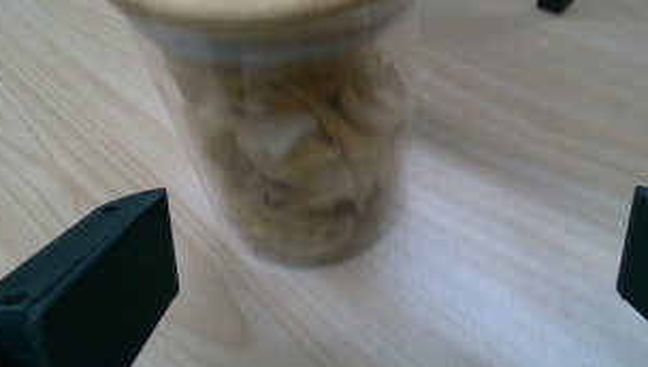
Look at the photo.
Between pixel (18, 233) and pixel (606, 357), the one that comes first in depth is pixel (606, 357).
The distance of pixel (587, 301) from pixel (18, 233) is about 19.2 cm.
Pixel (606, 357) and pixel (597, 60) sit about 14.0 cm from each other.
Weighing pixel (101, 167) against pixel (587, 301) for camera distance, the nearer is pixel (587, 301).
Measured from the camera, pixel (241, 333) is 14.1 cm away.
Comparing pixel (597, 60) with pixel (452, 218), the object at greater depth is pixel (597, 60).
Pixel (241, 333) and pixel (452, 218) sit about 7.9 cm from each other.
